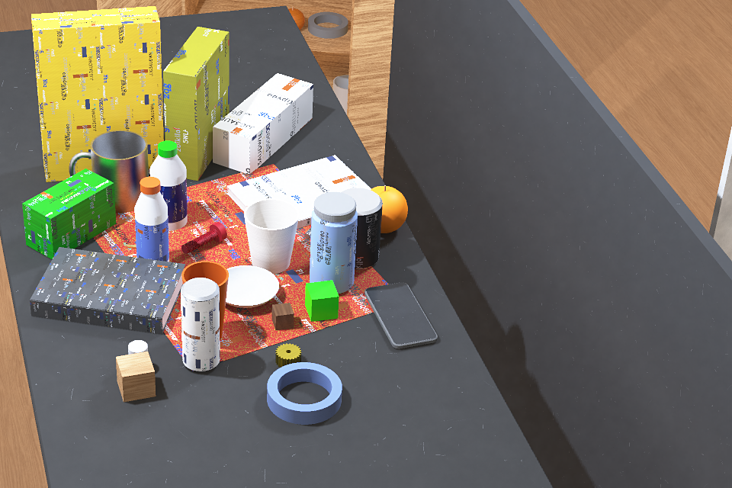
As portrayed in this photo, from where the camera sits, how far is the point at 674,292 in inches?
85.48

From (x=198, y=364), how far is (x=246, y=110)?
0.616 m

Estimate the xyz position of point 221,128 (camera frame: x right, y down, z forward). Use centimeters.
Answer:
(-24.3, -19.4, 261.9)

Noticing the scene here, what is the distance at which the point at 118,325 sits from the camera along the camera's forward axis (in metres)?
2.286

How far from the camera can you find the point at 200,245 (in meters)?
2.445

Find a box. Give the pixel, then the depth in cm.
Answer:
[262, 123], 263.7 cm

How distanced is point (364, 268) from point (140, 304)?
36.1cm

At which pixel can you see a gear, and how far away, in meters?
[287, 354], 2.230 meters

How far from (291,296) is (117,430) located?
0.383 meters

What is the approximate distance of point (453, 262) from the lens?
309.1 cm

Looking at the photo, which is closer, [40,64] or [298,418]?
[298,418]

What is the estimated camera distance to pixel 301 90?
8.974 ft

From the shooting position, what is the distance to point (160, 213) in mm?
2341

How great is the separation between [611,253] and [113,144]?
2.709 feet

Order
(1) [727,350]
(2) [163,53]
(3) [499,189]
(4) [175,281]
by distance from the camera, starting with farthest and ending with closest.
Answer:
(2) [163,53] → (3) [499,189] → (4) [175,281] → (1) [727,350]

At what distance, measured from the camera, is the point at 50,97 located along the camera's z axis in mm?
2502

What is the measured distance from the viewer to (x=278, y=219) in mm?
2431

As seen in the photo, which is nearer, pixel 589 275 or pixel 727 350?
pixel 727 350

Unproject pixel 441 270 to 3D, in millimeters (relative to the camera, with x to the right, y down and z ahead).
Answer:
(154, 53, 3168)
